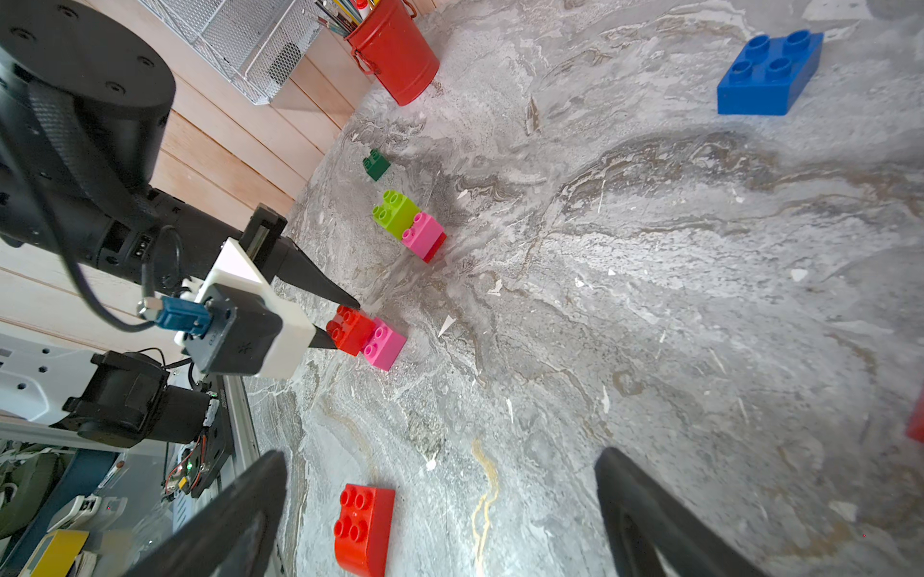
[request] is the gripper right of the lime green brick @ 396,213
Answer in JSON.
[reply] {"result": true}
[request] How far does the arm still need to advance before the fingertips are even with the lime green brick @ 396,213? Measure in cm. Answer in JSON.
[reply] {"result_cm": 21.3}
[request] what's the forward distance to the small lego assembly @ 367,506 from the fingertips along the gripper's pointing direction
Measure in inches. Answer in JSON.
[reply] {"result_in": 2.6}
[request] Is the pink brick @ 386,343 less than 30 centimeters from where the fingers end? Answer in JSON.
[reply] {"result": true}
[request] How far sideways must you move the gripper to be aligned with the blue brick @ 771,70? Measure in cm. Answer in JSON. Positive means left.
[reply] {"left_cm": -17.1}
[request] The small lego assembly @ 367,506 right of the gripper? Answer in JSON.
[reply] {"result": false}
